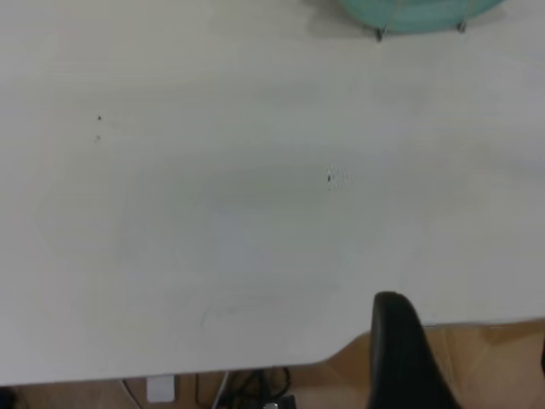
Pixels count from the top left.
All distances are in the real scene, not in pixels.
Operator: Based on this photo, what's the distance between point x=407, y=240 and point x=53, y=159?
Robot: The distance is about 31.6cm.
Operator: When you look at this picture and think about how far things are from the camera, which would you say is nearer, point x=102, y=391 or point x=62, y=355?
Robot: I'd say point x=62, y=355.
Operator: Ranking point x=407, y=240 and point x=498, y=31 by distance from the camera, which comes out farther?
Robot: Point x=498, y=31 is more distant.
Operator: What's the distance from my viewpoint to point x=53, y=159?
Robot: About 46.3cm from the camera.
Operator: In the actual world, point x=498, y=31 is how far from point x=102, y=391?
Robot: Looks like 100.7cm.
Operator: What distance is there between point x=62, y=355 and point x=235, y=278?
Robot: They're about 14.5cm apart.
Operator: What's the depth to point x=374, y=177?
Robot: Point x=374, y=177 sits about 46.4cm away.
